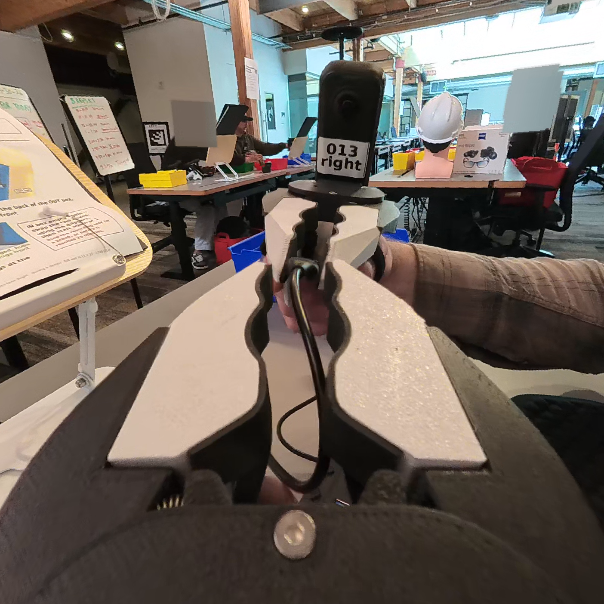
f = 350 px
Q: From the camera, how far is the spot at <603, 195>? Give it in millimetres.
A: Approximately 4810 millimetres.
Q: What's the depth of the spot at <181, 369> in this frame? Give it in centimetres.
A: Approximately 8.1 centimetres.
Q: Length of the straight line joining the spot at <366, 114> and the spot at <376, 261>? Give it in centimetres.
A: Approximately 10.7 centimetres.
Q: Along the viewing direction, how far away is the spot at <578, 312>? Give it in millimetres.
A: Approximately 307 millimetres.
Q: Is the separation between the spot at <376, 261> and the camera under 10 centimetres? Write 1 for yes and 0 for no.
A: 0
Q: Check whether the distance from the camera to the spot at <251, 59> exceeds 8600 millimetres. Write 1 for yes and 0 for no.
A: 0
